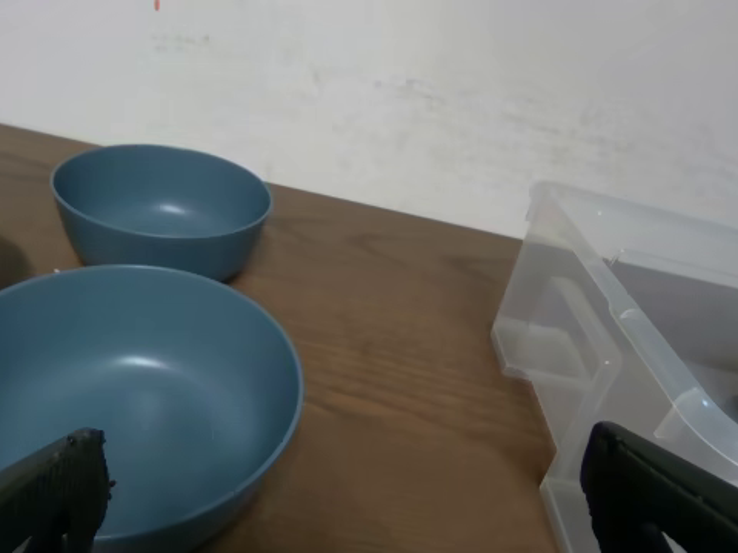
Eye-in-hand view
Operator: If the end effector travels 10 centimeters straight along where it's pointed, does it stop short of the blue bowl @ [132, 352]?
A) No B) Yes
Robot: B
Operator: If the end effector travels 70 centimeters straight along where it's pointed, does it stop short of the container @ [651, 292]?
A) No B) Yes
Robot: A
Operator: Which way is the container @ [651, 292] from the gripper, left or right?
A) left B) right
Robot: B
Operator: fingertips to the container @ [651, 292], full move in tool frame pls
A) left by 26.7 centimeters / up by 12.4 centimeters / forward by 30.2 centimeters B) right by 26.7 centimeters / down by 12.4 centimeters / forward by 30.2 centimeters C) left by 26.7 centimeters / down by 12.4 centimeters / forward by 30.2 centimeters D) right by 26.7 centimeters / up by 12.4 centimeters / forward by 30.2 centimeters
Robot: B
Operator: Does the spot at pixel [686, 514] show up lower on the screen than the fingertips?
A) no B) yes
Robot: B
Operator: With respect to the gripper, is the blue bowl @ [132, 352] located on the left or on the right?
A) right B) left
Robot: B
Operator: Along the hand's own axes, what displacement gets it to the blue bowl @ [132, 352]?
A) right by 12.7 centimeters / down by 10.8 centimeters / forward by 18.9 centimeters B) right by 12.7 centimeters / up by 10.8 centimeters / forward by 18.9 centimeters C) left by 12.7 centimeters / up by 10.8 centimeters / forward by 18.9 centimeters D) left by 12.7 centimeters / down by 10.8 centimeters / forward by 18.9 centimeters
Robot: D
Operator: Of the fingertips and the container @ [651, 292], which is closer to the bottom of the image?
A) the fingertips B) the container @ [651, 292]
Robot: A
